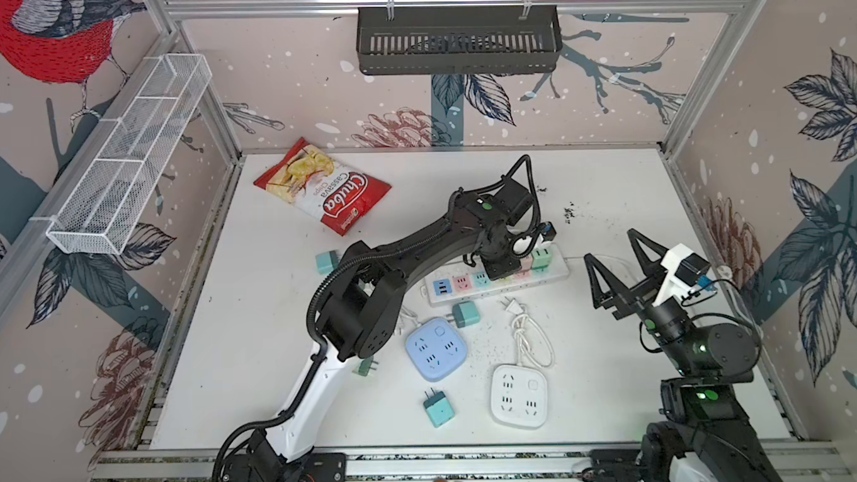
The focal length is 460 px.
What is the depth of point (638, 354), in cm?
70.4
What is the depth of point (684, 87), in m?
1.13
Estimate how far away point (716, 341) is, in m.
0.56
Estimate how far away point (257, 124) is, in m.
1.21
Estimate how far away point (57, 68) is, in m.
0.71
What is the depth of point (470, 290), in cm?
93.8
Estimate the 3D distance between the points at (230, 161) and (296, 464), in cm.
84.7
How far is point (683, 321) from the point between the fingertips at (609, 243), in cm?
14.3
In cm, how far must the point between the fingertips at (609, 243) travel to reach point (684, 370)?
19.6
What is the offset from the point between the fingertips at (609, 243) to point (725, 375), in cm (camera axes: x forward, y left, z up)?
-16.3, -7.3, -13.7
